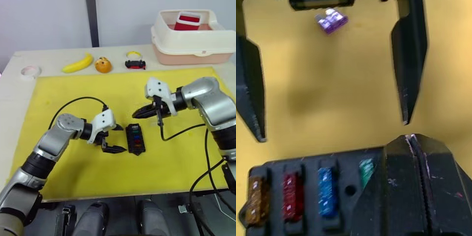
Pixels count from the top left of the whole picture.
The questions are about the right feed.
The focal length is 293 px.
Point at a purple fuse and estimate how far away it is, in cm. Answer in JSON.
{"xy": [329, 21], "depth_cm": 19.3}
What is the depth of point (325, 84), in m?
0.175
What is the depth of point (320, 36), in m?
0.190
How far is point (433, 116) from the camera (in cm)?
16.5
